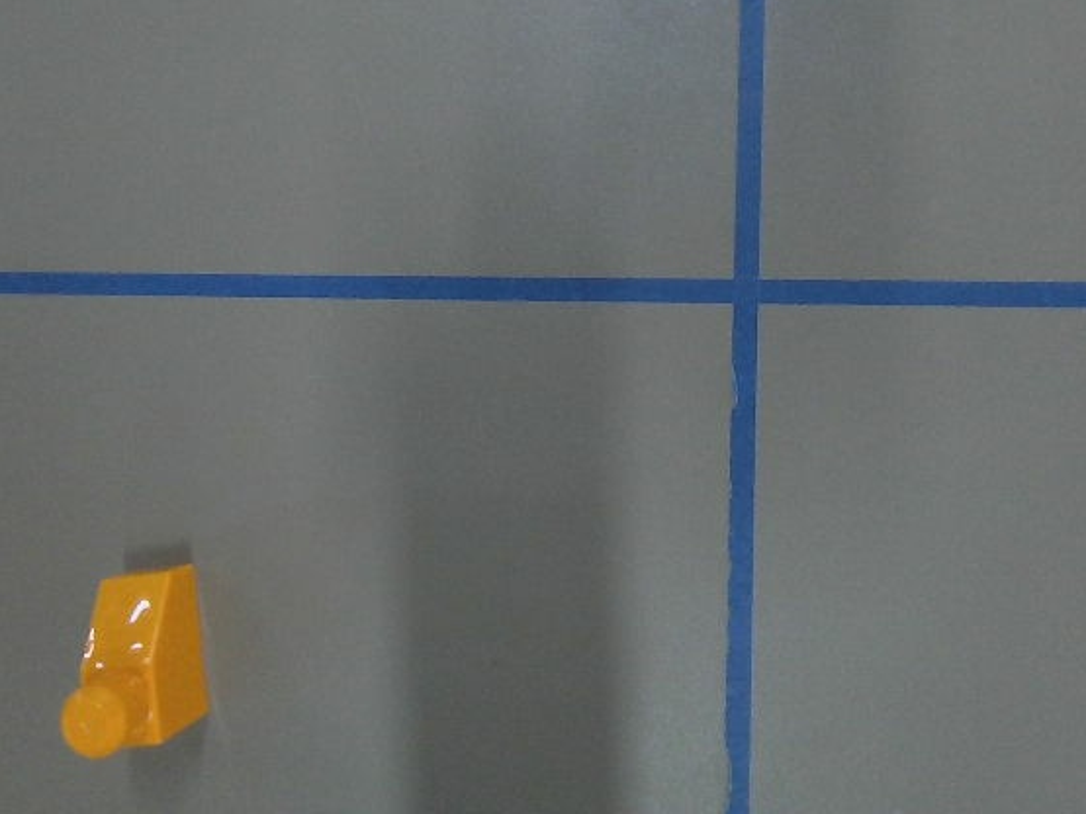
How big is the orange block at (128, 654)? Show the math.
Actual size ≈ 6.5 cm
Endpoints: (121, 576), (137, 743)
Apparent size = √((137 − 121)² + (743 − 576)²) = 168 px
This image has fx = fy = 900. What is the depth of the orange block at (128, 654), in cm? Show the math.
Depth = focal length × actual size / apparent size = 900 × 6.5 / 168 = 34.8 cm
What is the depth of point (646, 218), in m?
0.371
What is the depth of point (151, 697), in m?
0.348
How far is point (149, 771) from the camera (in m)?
0.386
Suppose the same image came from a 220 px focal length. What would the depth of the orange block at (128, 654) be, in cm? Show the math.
Depth = focal length × actual size / apparent size = 220 × 6.5 / 168 = 8.5 cm
